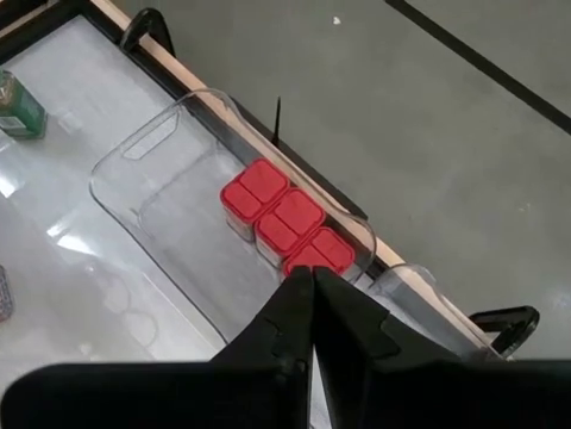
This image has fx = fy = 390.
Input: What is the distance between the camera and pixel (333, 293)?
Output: About 3.3 inches
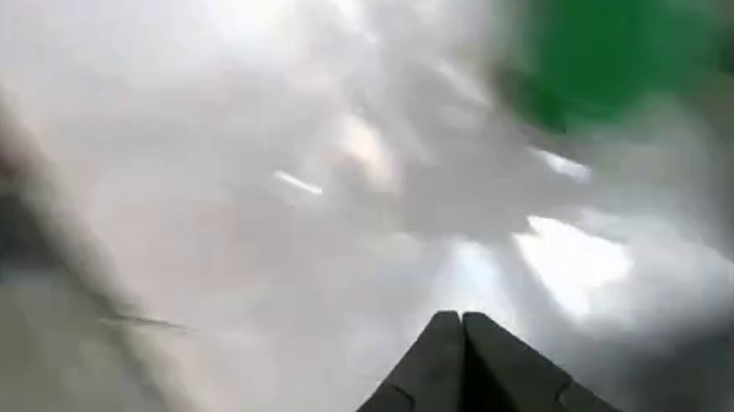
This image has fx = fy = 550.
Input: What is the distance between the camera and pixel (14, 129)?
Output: About 10.7 inches
